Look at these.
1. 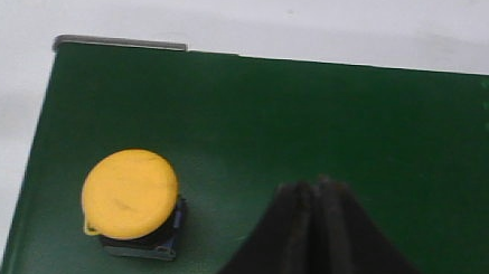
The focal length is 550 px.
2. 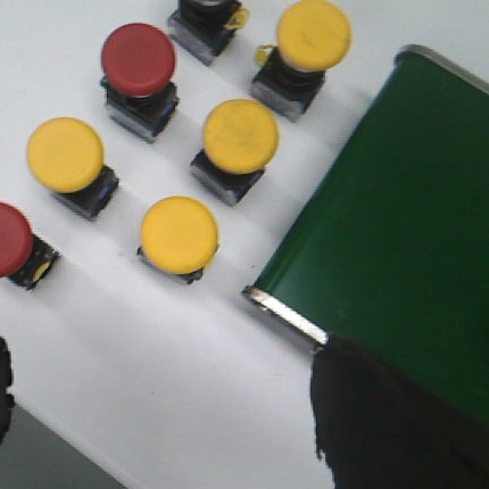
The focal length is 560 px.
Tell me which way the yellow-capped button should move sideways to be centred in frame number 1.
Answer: Right.
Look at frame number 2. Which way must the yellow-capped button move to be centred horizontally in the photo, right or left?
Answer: Right.
